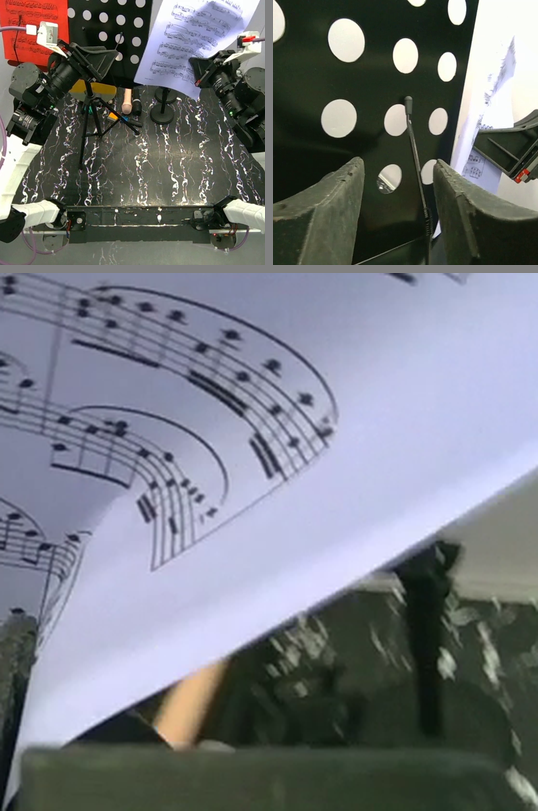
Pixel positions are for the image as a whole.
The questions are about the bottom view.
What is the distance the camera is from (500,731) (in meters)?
0.669

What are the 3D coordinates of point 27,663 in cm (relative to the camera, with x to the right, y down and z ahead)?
(-3.4, 1.7, 11.5)

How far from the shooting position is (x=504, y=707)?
0.689m

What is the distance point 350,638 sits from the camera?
0.760m

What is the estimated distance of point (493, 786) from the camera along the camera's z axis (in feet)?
0.123

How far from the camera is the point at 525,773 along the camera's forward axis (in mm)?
652

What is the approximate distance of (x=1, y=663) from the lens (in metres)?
0.112

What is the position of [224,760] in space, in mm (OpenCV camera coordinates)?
(-2, 9, 35)

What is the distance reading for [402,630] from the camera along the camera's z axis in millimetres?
759

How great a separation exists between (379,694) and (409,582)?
19.8cm

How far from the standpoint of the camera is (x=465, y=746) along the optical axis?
0.651 metres

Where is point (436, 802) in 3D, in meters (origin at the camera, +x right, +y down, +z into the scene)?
(0.006, 0.010, 0.036)

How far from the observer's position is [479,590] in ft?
2.546
